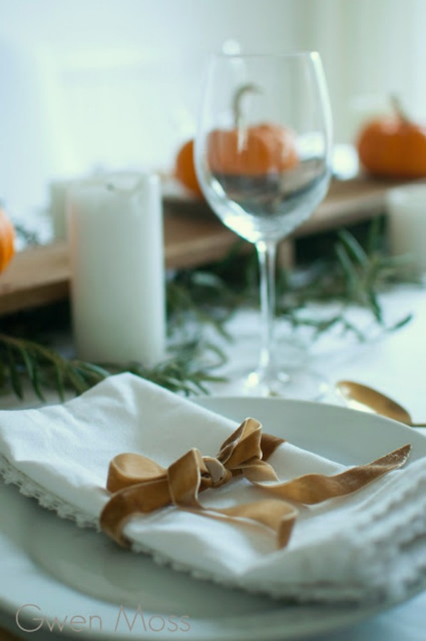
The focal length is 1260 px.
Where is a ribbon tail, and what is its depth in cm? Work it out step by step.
Pixel: (337, 482)
Edge pixels: (254, 483), (405, 461)
Span in the image = √((405 - 254)² + (483 - 461)²) = 153 px
Physical span ≈ 7.9 cm
Depth = focal length · physical span / span in the image = 1260 · 7.9 / 153 = 65.1 cm
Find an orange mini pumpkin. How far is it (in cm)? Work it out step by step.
Pixel: (251, 145)
Edge pixels: (208, 141), (296, 150)
Span in the image = √((296 - 208)² + (150 - 141)²) = 88 px
Physical span ≈ 6.3 cm
Depth = focal length · physical span / span in the image = 1260 · 6.3 / 88 = 90.2 cm
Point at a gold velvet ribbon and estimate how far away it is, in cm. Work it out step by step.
Pixel: (216, 471)
Edge pixels: (111, 491), (406, 459)
Span in the image = √((406 - 111)² + (491 - 459)²) = 297 px
Physical span ≈ 15.2 cm
Depth = focal length · physical span / span in the image = 1260 · 15.2 / 297 = 64.5 cm
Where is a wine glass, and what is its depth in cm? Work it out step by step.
Pixel: (266, 174)
Edge pixels: (261, 57), (278, 393)
Span in the image = √((278 - 261)² + (393 - 57)²) = 336 px
Physical span ≈ 23.7 cm
Depth = focal length · physical span / span in the image = 1260 · 23.7 / 336 = 88.9 cm
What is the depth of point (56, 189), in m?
1.14
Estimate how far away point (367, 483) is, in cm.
65.5
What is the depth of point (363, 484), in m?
0.65
